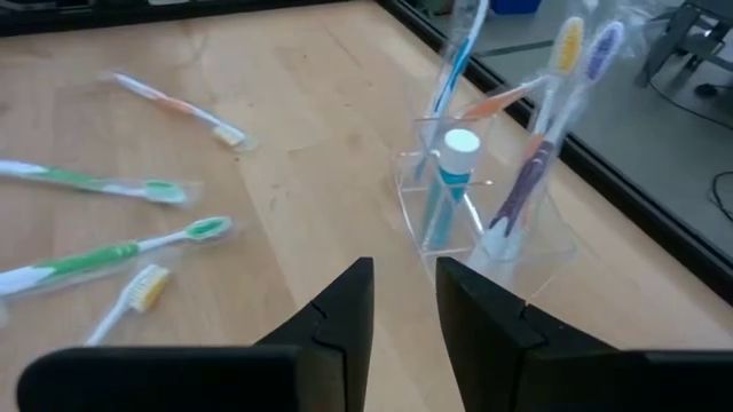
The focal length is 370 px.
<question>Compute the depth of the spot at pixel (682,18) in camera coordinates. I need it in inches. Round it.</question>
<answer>I'd estimate 79 inches.</answer>
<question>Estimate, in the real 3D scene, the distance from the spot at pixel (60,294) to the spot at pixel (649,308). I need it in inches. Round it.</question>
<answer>16 inches</answer>
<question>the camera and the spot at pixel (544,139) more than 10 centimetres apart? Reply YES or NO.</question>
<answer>YES</answer>
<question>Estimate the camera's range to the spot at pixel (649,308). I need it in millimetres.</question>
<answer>The spot at pixel (649,308) sits about 274 millimetres away.</answer>
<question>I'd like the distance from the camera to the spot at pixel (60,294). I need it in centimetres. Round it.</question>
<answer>The depth is 24 centimetres.</answer>
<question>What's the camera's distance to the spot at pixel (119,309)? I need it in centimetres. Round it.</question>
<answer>The depth is 23 centimetres.</answer>
